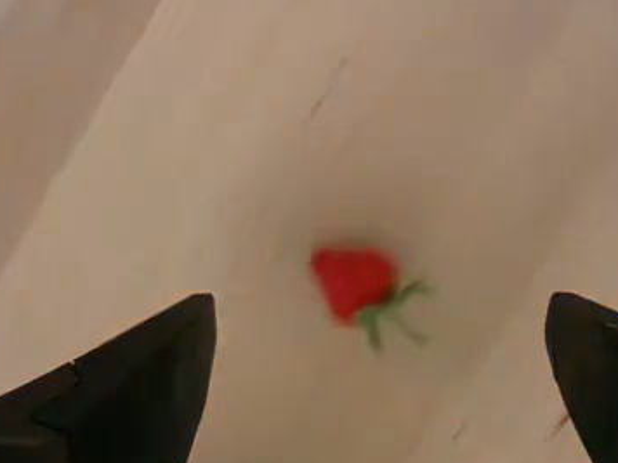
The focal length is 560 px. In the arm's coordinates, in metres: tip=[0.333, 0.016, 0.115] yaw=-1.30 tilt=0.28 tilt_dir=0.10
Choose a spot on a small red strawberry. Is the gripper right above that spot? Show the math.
Small red strawberry: at (355, 283)
Spot straight below the gripper: (327, 245)
Offset right in the image ≈ 0.011 m
Offset up in the image ≈ -0.016 m
Image right, in the arm's axes = (cos(yaw), sin(yaw)) = (cos(-1.30), sin(-1.30)) = (0.267, -0.964)
Image up, in the arm's axes = (-sin(yaw), cos(yaw)) = (0.964, 0.267)
Move = offset right × image right + offset up × image up = 0.011 × (0.267, -0.964) + (-0.016) × (0.964, 0.267) = (-0.012, -0.015) m
New position = tip + move = (0.333, 0.016) + (-0.012, -0.015) = (0.321, 0.001) m
Distance to move = √((-0.012)² + (-0.015)²) = 0.019 m
Lined up (within 0.02 m)? 0.019 < 0.02, so yes
